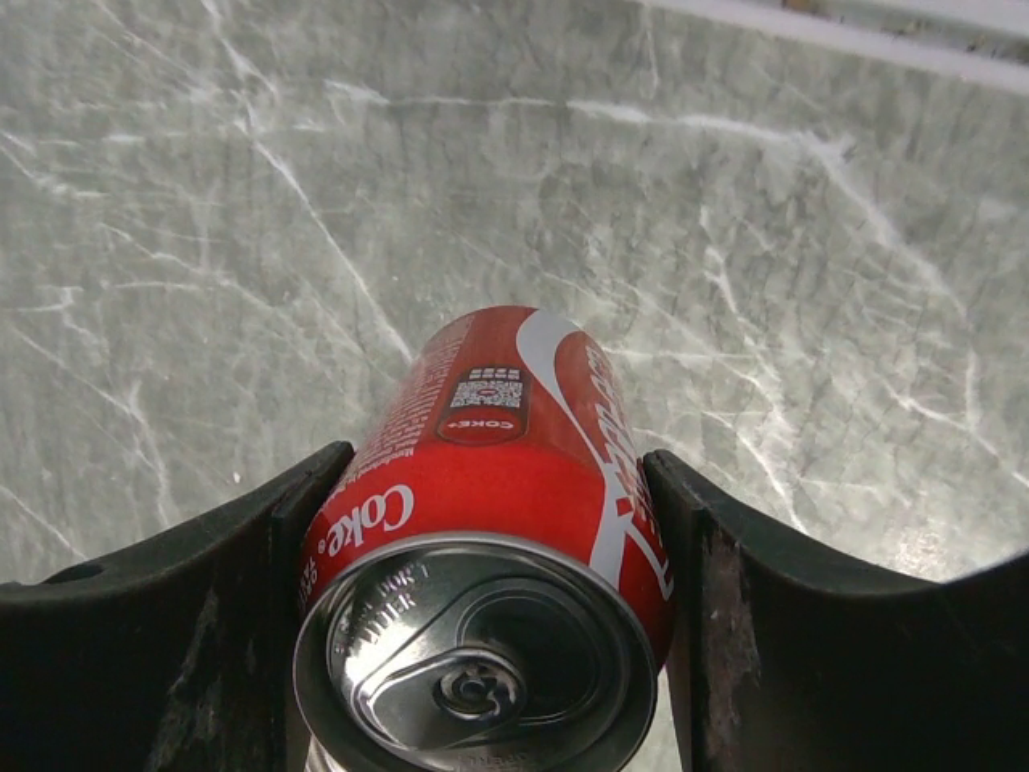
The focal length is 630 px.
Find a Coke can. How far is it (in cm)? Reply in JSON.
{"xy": [487, 571], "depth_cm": 9.2}
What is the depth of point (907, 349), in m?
0.226
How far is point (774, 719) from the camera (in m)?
0.070
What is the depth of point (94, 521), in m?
0.386
